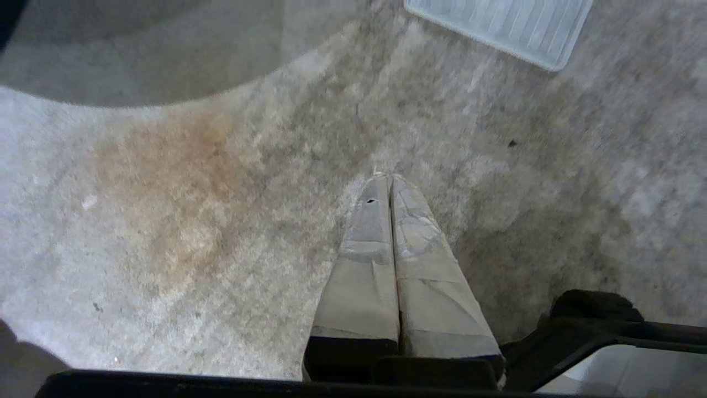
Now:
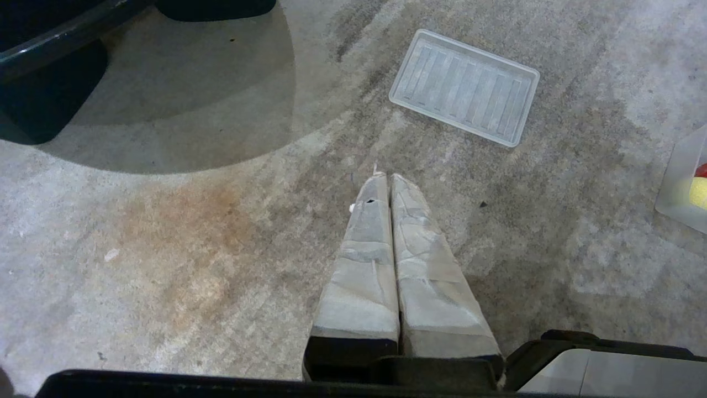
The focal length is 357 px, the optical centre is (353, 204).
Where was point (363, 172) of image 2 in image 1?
[370, 104]
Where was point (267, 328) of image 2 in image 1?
[265, 281]
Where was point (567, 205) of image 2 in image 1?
[614, 144]
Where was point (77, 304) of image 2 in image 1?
[62, 255]
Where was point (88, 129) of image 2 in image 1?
[34, 49]
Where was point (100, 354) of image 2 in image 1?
[96, 304]
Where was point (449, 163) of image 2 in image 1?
[476, 92]
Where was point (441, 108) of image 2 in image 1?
[470, 17]
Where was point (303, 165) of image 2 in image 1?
[298, 95]
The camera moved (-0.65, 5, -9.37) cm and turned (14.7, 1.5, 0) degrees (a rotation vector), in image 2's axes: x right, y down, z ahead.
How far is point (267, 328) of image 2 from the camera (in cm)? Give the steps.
Match in image 1: (265, 281)
Lens distortion: small
Corrected for the turn = (265, 281) rotated by (-14.7, -1.5, 0) degrees = (246, 386)
Parallax in y = 386 - 328 = 58 px
Pixels from centre = 386 - 204 = 182 px
Depth = (focal length * move down - pixels from centre * move ahead) / parallax = (357 * 5 - 182 * (-9.37)) / 58 = (1785 - (-1705.34)) / 58 = 3490.34 / 58 = 60.2 cm
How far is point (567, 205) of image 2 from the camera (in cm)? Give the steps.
Match in image 1: (614, 144)
Lens distortion: small
Corrected for the turn = (614, 144) rotated by (-14.7, -1.5, 0) degrees = (597, 236)
Parallax in y = 236 - 205 = 31 px
Pixels from centre = 236 - 204 = 32 px
Depth = (focal length * move down - pixels from centre * move ahead) / parallax = (357 * 5 - 32 * (-9.37)) / 31 = (1785 - (-299.84)) / 31 = 2084.84 / 31 = 67.3 cm
